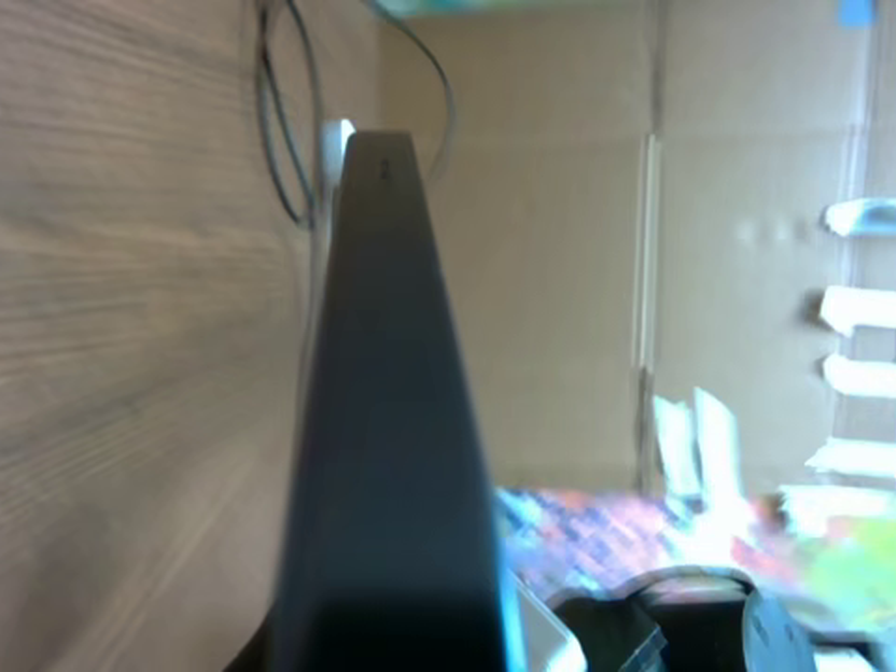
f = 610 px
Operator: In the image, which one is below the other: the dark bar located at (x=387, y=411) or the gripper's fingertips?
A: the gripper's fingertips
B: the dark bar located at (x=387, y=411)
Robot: A
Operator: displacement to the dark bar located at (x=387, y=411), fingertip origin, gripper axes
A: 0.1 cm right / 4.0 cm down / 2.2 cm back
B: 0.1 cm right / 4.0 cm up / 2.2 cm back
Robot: B
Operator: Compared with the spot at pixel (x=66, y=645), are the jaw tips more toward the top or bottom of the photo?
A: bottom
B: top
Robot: B
